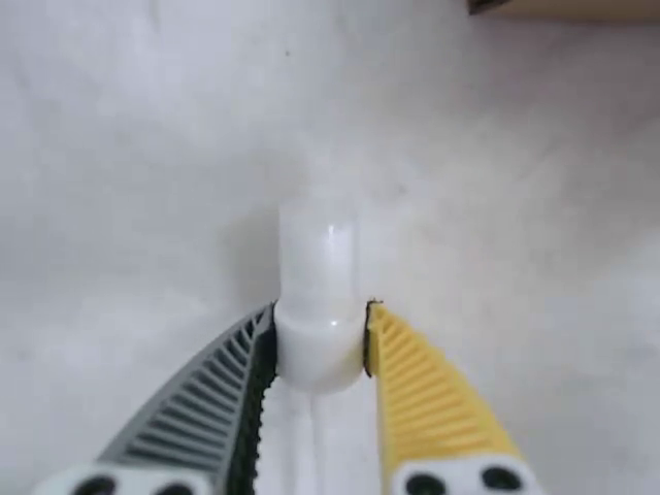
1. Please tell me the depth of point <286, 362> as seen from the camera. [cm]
Around 11.7cm.
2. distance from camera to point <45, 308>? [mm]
I'd estimate 134mm.
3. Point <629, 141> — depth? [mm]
I'd say 128mm.
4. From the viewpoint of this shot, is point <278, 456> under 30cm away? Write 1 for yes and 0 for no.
1
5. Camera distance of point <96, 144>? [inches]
About 4.9in from the camera.
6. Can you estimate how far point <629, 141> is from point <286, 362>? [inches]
I'd say 4.3in.
